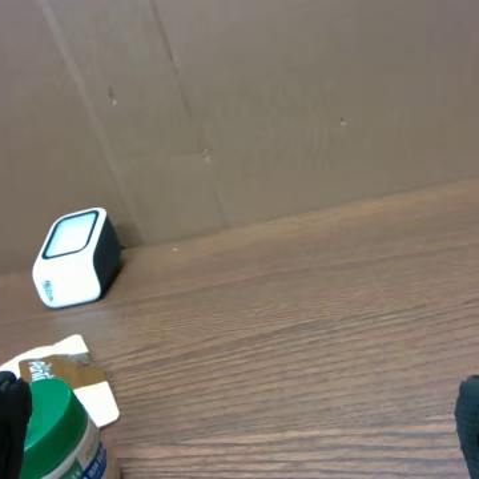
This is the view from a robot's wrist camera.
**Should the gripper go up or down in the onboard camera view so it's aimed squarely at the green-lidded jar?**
Down

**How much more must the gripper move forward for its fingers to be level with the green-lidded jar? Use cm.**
10.6 cm

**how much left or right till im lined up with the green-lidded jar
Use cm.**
Left: 11.1 cm

